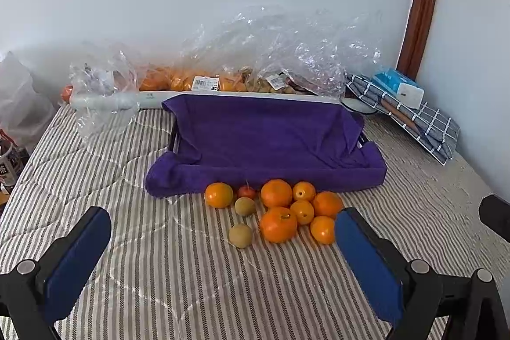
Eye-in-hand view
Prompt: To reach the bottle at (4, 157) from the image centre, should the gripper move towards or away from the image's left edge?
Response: towards

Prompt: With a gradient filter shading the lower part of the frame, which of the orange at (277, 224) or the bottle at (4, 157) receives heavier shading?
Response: the orange

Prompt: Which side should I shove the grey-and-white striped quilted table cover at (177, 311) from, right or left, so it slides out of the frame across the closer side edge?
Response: right

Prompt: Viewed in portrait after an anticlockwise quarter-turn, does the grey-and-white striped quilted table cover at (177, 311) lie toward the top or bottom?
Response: bottom

